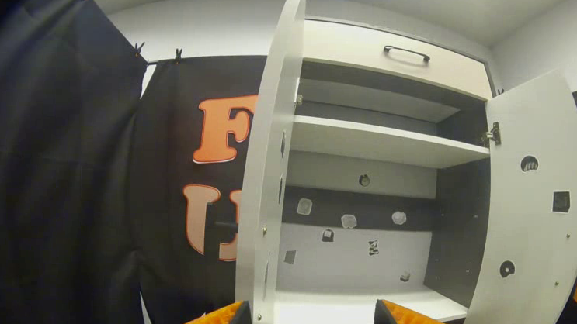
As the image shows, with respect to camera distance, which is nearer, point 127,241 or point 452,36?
point 127,241

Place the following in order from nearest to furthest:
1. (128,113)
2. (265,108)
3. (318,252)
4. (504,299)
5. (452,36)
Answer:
(265,108) → (504,299) → (318,252) → (128,113) → (452,36)

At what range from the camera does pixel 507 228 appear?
0.335 meters

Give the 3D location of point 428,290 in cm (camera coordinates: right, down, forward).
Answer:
(41.5, 43.2, 56.4)

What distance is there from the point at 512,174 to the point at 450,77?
292mm

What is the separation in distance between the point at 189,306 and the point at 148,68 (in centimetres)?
126.7

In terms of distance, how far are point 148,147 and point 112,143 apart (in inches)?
6.66

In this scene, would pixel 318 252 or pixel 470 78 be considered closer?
pixel 470 78

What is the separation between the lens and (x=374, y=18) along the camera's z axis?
1.361 metres

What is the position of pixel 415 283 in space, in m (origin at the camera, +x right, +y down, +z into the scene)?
(0.407, 0.441, 0.635)

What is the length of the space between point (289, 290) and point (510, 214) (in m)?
0.593

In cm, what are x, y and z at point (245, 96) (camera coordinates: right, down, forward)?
(-17.1, -29.6, 94.5)

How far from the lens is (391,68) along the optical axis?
0.468 metres

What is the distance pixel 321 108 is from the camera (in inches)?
26.56

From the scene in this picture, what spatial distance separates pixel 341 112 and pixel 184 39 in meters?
1.011

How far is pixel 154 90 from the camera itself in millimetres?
976

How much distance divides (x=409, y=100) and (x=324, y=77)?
9.17 inches

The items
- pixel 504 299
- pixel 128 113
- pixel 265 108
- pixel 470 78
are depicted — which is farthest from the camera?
pixel 128 113

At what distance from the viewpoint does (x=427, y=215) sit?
2.230 ft

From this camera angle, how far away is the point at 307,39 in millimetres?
487

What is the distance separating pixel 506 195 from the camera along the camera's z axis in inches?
14.09

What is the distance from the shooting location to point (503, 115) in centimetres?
38.7
